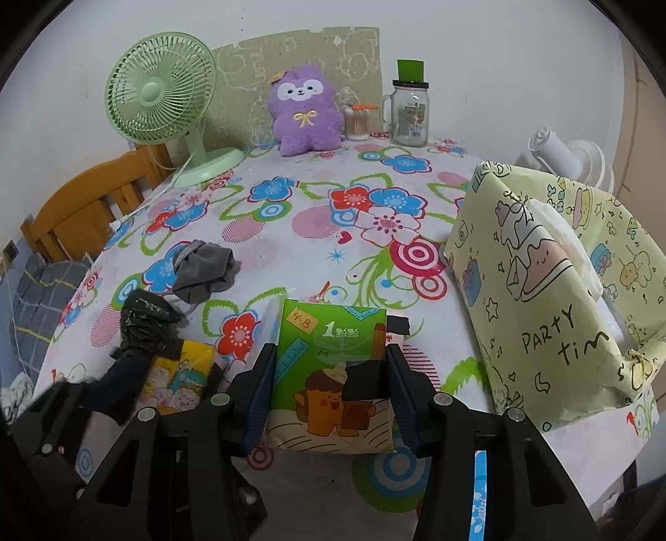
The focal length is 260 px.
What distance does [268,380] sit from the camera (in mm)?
96

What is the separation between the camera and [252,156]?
0.486m

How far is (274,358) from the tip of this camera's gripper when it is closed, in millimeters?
34

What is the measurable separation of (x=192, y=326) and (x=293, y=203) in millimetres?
191

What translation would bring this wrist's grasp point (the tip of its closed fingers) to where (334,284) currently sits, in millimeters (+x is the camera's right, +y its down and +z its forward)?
(2, -38, 80)

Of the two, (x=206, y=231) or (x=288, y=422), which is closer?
(x=288, y=422)

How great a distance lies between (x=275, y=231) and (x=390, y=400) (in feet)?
0.721

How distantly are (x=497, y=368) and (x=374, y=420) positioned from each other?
0.274ft

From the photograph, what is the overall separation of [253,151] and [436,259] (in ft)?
1.605

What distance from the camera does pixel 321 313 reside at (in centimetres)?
12.1

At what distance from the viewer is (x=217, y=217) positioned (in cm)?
31.1

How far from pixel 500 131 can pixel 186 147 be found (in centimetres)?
86.0

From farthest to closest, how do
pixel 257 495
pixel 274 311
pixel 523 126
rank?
pixel 523 126
pixel 274 311
pixel 257 495

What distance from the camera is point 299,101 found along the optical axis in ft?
1.289

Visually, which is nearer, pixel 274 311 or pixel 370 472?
pixel 370 472

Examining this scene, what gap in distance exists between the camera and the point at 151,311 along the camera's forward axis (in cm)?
16.1

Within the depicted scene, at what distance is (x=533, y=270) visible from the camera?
8.9 cm

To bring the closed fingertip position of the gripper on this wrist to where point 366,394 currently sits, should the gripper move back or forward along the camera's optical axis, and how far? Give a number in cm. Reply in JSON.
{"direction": "back", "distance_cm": 3.1}

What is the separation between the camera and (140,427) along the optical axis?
5.4 centimetres

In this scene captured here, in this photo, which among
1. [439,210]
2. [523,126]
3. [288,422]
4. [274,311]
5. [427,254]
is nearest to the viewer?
[288,422]

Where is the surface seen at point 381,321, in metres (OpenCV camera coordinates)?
(0.024, 0.017, 0.121)

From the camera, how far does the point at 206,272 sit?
0.197 metres

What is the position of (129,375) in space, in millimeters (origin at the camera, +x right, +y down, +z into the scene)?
(-127, 57, 117)

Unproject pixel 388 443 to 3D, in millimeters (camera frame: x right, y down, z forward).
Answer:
(24, 66, 90)

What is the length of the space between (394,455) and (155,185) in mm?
743

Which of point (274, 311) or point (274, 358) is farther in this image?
point (274, 311)

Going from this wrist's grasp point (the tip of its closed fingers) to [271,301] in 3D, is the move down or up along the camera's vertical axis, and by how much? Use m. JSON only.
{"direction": "up", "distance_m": 0.024}
